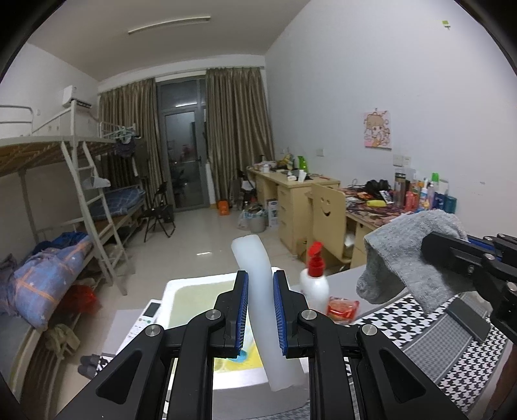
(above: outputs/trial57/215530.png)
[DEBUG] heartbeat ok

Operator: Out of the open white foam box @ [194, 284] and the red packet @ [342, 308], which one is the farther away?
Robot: the red packet
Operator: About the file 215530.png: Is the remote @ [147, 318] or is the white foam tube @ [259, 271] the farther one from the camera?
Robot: the remote
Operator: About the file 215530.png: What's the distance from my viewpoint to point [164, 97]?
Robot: 289.2 centimetres
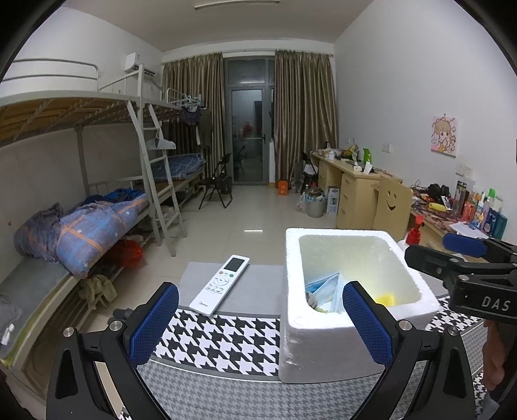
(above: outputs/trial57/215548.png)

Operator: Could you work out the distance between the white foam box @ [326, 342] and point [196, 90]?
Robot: 402.1 centimetres
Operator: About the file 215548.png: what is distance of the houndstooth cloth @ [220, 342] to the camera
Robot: 28.4 centimetres
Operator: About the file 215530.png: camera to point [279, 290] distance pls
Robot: 10.1 centimetres
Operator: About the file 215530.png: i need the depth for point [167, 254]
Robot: 219.3 centimetres
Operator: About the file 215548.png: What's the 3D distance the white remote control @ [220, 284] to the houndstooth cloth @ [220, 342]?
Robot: 12.7 centimetres
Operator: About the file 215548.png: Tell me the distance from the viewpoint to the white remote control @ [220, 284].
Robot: 38.7 centimetres
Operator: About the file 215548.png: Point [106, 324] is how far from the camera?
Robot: 93.4 centimetres
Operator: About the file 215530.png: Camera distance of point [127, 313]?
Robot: 38.9 centimetres
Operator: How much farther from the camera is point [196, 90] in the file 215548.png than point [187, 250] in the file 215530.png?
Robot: 65.9 centimetres
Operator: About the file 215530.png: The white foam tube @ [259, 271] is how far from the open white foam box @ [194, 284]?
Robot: 17.9 centimetres
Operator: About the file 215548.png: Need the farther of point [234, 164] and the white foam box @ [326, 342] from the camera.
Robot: point [234, 164]
